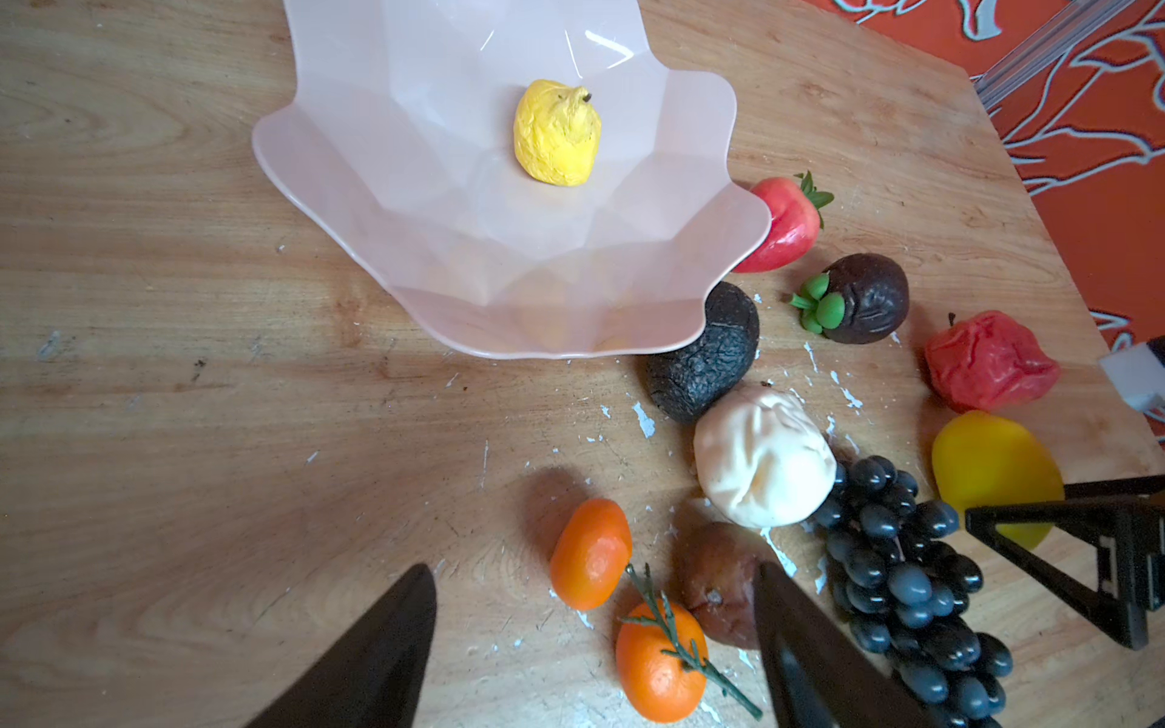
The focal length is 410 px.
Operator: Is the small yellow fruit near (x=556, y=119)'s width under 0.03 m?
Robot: nope
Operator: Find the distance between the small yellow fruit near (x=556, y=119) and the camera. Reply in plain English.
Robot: About 0.232 m from the camera.
